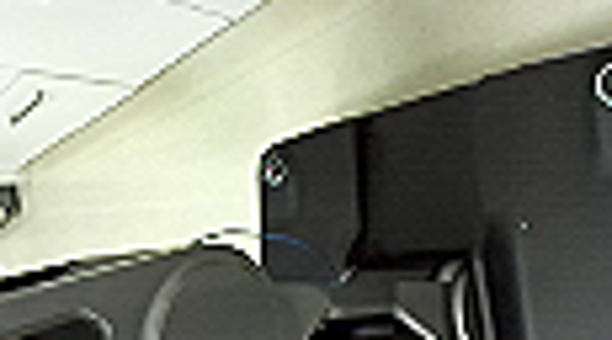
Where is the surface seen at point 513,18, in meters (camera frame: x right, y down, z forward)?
(0.368, -0.270, 0.876)

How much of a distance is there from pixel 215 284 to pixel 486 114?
0.46 metres

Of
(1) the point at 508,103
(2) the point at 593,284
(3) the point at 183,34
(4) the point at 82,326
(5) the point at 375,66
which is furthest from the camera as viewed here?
(3) the point at 183,34

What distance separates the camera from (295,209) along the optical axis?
842mm

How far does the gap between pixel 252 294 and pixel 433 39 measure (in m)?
0.79

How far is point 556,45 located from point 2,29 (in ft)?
3.73

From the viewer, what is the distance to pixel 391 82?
1024 millimetres

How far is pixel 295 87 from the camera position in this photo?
120.2 centimetres

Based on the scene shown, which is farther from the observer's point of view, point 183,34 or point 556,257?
point 183,34

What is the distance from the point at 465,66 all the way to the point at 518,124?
36.4 cm

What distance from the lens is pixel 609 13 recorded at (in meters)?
0.78

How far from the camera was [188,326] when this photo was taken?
0.27 m

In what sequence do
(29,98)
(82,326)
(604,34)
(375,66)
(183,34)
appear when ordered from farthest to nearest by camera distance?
(29,98) > (183,34) > (375,66) > (604,34) > (82,326)

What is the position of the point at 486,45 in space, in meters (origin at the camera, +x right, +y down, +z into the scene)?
(0.332, -0.230, 0.904)

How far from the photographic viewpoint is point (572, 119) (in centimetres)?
56.0

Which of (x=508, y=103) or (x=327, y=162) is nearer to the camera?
(x=508, y=103)

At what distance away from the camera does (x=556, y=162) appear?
56.5cm

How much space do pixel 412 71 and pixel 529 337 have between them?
1.940 ft

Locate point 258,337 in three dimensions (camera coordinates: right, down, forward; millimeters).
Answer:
(-31, 109, 309)

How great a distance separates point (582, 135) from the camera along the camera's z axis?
55.3cm

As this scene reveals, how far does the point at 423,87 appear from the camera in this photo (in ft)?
3.22

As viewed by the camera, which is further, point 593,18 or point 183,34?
point 183,34

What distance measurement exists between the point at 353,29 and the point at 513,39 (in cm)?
34.9
